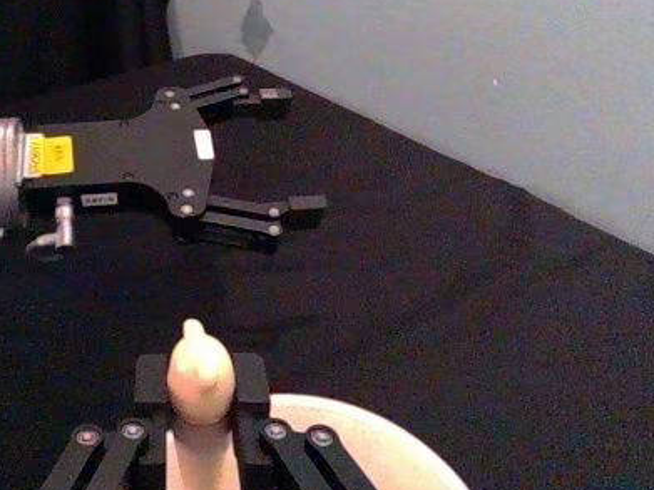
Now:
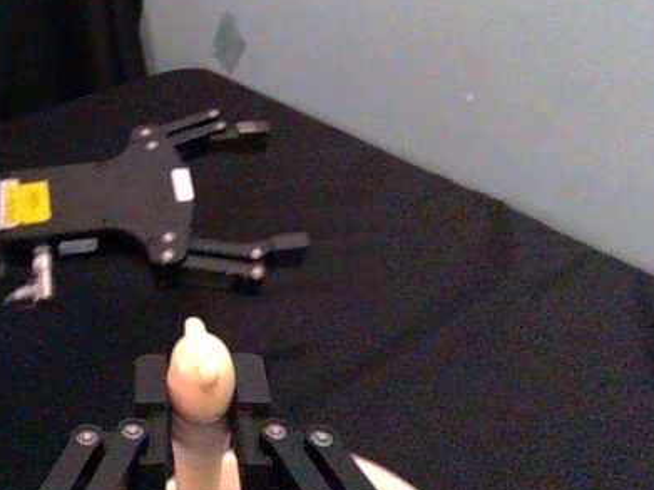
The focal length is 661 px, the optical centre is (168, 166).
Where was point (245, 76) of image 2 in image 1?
[270, 61]
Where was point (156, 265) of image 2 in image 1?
[176, 218]
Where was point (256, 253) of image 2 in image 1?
[274, 212]
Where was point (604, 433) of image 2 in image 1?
[615, 412]
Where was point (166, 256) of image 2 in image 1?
[185, 211]
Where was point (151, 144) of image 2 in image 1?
[174, 105]
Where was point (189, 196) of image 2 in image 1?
[210, 155]
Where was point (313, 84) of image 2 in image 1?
[338, 69]
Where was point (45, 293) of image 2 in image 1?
[66, 241]
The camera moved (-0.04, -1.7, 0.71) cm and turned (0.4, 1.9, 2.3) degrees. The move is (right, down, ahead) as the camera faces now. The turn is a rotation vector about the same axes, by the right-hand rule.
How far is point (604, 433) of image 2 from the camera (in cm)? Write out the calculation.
Same point in image 1: (615, 412)
Lens distortion: small
Without the rotation = (615, 412) rotated by (-0.4, -1.9, -2.3) degrees = (594, 394)
Shift in y = 394 − 433 = -39 px
Pixels from centre = 394 − 166 = 228 px
Depth = (focal length × move down − pixels from centre × move ahead) / shift = (661 × (-1.7) − 228 × 0.71) / (-39) = (-1123.7 − 161.88) / (-39) = -1285.58 / (-39) = 33.0 cm
